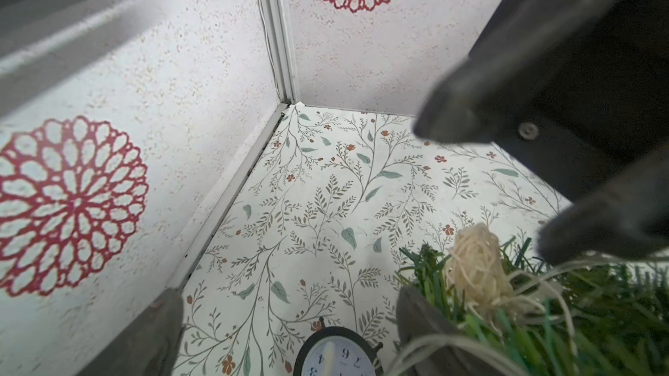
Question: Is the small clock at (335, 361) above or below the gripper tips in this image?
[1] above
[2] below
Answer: [2] below

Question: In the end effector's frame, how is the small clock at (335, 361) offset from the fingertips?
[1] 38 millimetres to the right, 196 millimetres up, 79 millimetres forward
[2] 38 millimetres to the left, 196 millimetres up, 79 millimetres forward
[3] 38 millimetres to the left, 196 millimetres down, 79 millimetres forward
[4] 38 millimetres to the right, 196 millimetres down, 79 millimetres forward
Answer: [4] 38 millimetres to the right, 196 millimetres down, 79 millimetres forward

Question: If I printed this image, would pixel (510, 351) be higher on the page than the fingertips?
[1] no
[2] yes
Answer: [1] no

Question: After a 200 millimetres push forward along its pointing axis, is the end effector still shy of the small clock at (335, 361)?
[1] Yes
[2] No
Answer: [2] No

